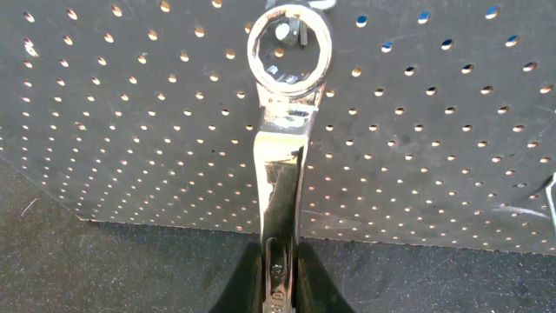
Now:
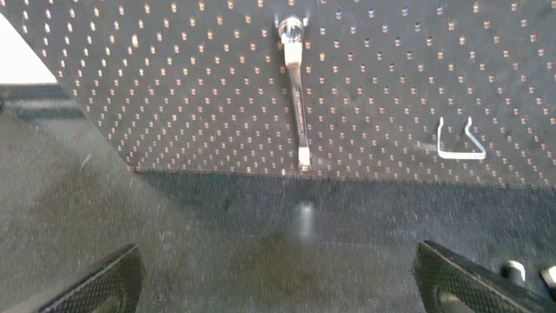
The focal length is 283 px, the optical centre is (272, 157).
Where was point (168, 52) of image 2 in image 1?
[92, 70]
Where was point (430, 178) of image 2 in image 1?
[508, 249]
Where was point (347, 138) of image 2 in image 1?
[387, 196]
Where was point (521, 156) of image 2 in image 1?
out of view
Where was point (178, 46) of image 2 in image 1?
[105, 59]
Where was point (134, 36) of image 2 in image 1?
[27, 42]
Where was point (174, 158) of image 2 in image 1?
[136, 211]
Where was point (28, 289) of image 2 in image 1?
out of view
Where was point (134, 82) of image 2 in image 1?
[52, 115]
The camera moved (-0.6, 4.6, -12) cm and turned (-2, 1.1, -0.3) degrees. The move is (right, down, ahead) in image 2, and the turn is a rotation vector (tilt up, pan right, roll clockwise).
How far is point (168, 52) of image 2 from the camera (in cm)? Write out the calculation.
Same point in image 1: (92, 70)
Lens distortion: small
Without the rotation = (92, 70) rotated by (2, -1.1, 0.3) degrees = (83, 57)
Disparity in x = 83 - 168 = -85 px
Pixels from centre = 83 - 272 = -189 px
Depth = (focal length * move right - pixels from centre * move ahead) / disparity = (283 * (-0.6) - (-189) * (-12)) / (-85) = (-169.8 - 2268) / (-85) = -2437.8 / (-85) = 28.7 cm
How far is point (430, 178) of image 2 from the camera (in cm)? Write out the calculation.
Same point in image 1: (508, 249)
Lens distortion: small
Without the rotation = (508, 249) rotated by (2, -1.1, 0.3) degrees = (496, 238)
Disparity in x = 496 - 430 = 66 px
Pixels from centre = 496 - 272 = 224 px
Depth = (focal length * move right - pixels from centre * move ahead) / disparity = (283 * (-0.6) - 224 * (-12)) / 66 = (-169.8 - (-2688)) / 66 = 2518.2 / 66 = 38.2 cm
